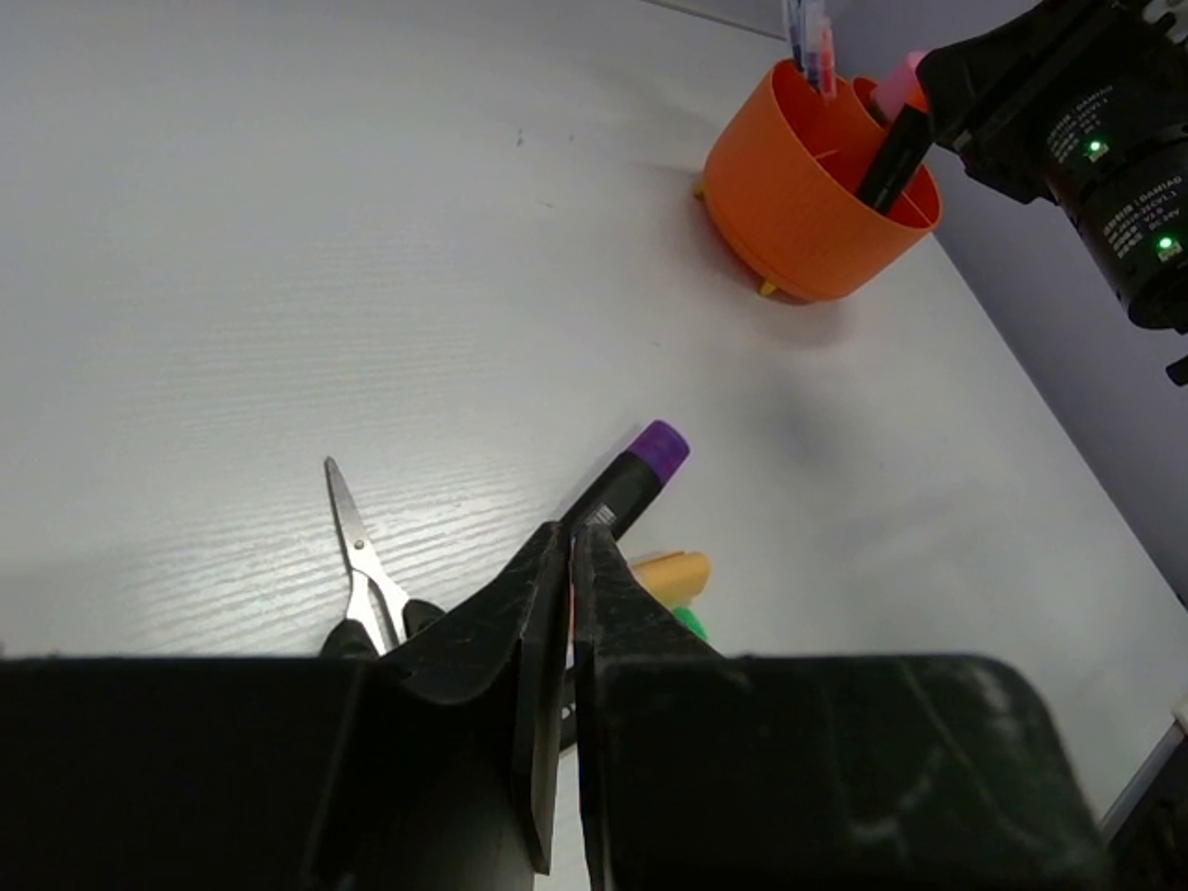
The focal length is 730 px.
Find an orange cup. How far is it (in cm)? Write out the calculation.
Location: (786, 166)
Edge pixels: (752, 92), (875, 274)
Span in pixels = sqrt((875 - 752)^2 + (274 - 92)^2) = 220 px
True span: about 14.0 cm
Distance from the camera = focal length * true span / span in pixels = 730 * 14.0 / 220 = 46.5 cm
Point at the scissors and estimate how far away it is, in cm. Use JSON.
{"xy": [357, 639], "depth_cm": 25.5}
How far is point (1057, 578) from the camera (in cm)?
52.2
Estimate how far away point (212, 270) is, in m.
0.301
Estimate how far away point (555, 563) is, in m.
0.124
